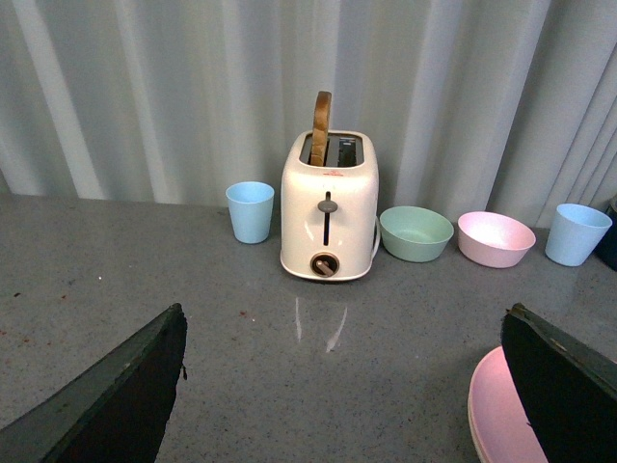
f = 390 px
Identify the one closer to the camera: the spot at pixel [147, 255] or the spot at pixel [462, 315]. The spot at pixel [462, 315].
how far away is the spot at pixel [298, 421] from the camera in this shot ~37.4 centimetres.
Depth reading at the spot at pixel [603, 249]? ~62.6 centimetres.
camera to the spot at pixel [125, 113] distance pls ~70.1 centimetres.
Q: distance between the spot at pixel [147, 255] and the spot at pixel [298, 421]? ~37.5 centimetres.
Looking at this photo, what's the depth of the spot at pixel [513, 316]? ~9.5 centimetres.
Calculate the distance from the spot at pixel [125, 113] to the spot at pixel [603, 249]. ~86.0 centimetres.
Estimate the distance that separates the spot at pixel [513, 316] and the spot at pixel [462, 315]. ~45.3 centimetres.
